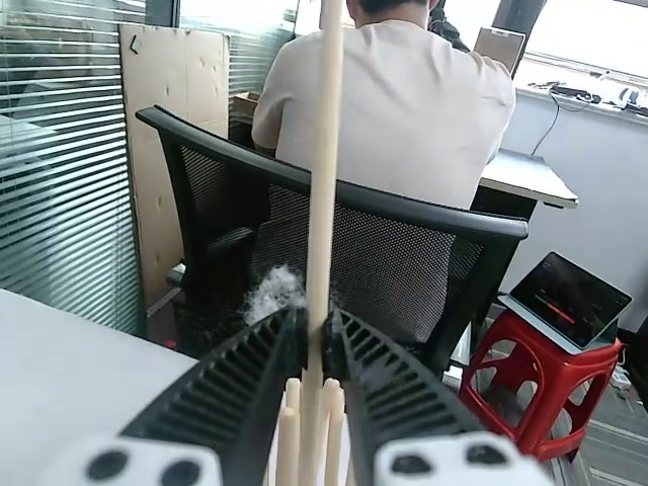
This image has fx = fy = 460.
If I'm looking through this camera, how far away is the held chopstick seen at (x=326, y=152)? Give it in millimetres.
127 millimetres.
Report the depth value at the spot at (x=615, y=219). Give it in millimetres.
1805 millimetres.
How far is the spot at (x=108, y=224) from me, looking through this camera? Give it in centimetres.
107.8 centimetres.
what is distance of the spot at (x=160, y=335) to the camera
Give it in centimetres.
127.3 centimetres.
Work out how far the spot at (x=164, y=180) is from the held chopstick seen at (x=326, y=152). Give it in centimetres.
115.0 centimetres.
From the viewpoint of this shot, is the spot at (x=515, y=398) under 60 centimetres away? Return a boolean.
False
